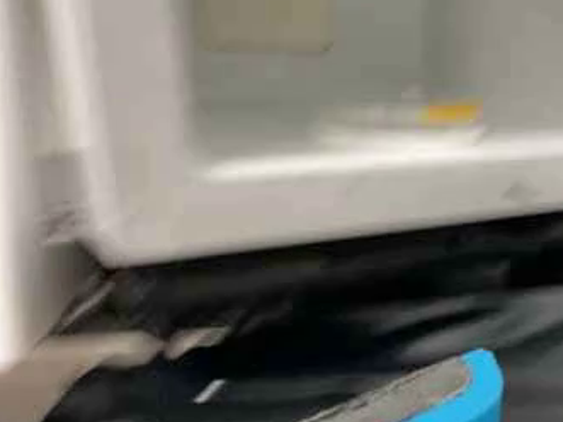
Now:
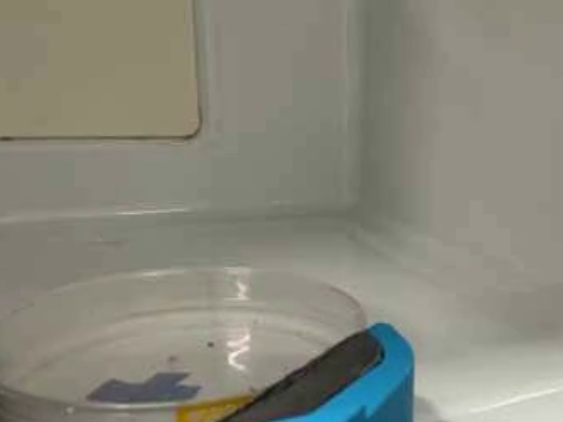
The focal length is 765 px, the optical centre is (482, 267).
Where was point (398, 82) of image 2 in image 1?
[454, 13]
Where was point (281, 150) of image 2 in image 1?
[377, 61]
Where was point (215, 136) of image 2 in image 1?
[338, 51]
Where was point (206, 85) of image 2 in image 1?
[334, 18]
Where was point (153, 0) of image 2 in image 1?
out of view
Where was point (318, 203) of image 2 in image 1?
[399, 98]
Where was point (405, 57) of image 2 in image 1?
out of view
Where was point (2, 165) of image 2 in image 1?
[219, 66]
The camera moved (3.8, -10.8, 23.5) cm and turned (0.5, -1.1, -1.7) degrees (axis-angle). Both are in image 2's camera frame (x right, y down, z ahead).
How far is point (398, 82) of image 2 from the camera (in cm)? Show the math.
Match in image 1: (454, 13)
Lens distortion: small
Without the rotation = (454, 13) rotated by (-0.5, 1.1, 1.7) degrees = (476, 20)
Parallax in x = 476 - 398 = 78 px
Pixels from centre = 476 - 482 = -6 px
Depth = (focal length * move right - pixels from centre * move ahead) / parallax = (765 * 3.8 - (-6) * 23.5) / 78 = (2907 - (-141)) / 78 = 3048 / 78 = 39.1 cm
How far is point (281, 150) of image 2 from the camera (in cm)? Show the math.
Match in image 1: (377, 61)
Lens distortion: small
Without the rotation = (377, 61) rotated by (-0.5, 1.1, 1.7) degrees = (398, 66)
Parallax in x = 398 - 281 = 117 px
Pixels from centre = 398 - 482 = -84 px
Depth = (focal length * move right - pixels from centre * move ahead) / parallax = (765 * 3.8 - (-84) * 23.5) / 117 = (2907 - (-1974)) / 117 = 4881 / 117 = 41.7 cm
